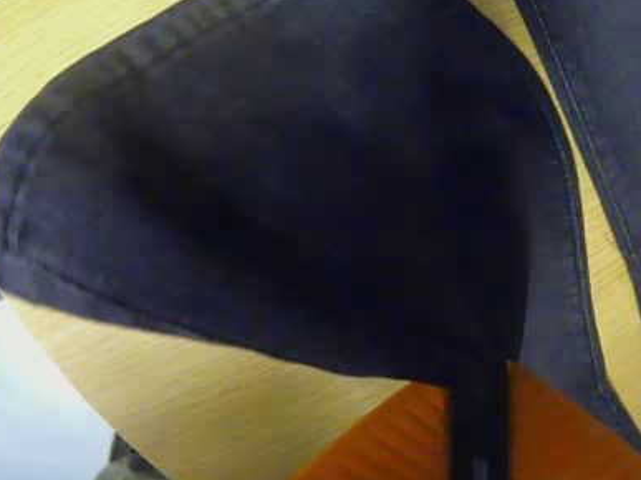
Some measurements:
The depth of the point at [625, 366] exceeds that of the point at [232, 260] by 5.4 centimetres.
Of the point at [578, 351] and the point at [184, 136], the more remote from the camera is the point at [578, 351].
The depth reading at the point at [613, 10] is 24.7 centimetres.
